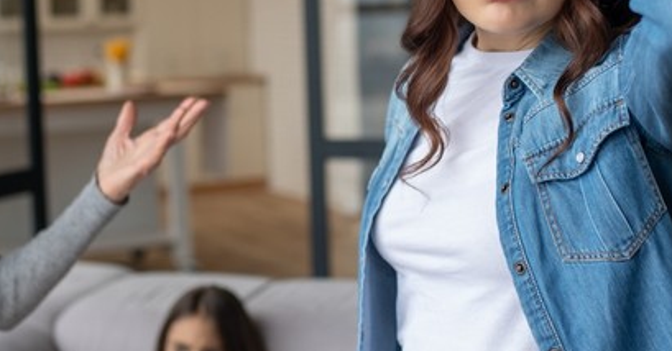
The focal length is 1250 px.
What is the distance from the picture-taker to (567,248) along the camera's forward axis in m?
1.10

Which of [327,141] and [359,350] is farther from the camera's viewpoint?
[327,141]

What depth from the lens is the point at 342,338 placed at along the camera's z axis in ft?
8.05

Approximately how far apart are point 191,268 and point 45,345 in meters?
3.89

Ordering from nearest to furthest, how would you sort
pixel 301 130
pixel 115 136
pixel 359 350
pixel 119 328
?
pixel 359 350 < pixel 115 136 < pixel 119 328 < pixel 301 130

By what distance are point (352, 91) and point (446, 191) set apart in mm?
2433

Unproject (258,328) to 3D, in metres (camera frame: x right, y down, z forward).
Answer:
(-0.15, 0.31, 2.51)

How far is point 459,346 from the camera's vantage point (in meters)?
1.17

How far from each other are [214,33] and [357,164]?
6.31m

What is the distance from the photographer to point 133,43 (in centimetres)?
942

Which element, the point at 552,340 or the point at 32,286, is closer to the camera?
the point at 552,340

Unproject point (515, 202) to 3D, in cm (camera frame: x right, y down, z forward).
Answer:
(16, 2, 111)

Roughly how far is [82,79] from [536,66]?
231 inches

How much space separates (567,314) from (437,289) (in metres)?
0.14

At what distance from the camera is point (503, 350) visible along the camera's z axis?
1.15m

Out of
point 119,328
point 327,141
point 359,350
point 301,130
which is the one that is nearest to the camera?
point 359,350

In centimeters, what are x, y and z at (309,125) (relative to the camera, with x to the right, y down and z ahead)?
(-7, -14, 354)

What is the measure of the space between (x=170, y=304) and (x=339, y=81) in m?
1.17

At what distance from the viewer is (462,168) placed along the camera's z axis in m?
1.18

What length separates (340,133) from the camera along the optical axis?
3577 mm

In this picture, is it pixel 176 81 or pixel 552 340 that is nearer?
pixel 552 340

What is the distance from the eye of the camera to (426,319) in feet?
3.99

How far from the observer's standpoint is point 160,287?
2.74 meters
